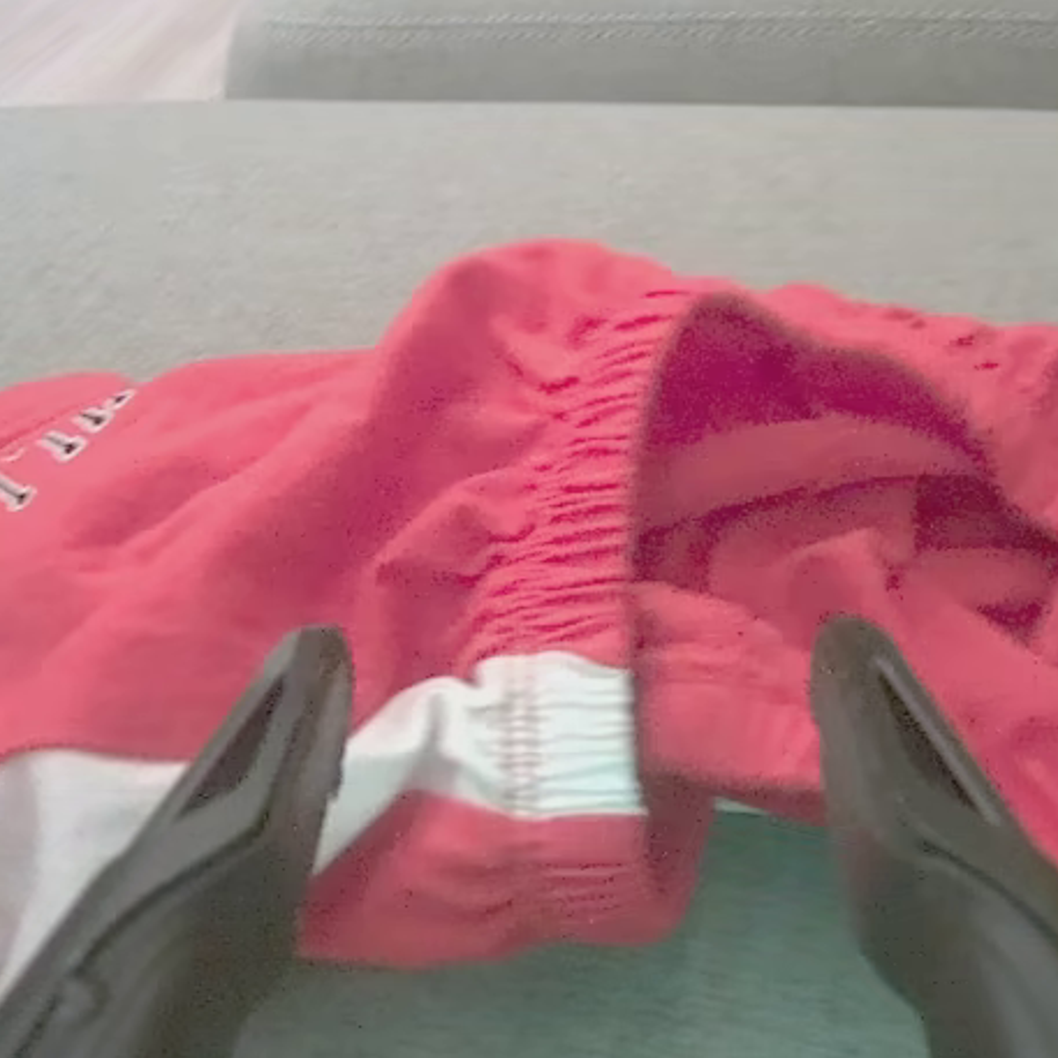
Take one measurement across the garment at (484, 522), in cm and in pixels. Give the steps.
Real span ≈ 10.6 cm
Opposite edges: (464, 261), (518, 948)
Apparent span = √((518 - 464)² + (948 - 261)²) = 689 px
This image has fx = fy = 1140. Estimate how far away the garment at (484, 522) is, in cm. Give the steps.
Depth = focal length · real span / apparent span = 1140 · 10.6 / 689 = 17.5 cm
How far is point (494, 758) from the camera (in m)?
0.149
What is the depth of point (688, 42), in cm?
52.8
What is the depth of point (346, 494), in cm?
17.6
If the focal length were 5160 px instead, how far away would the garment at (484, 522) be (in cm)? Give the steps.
Depth = focal length · real span / apparent span = 5160 · 10.6 / 689 = 79.4 cm
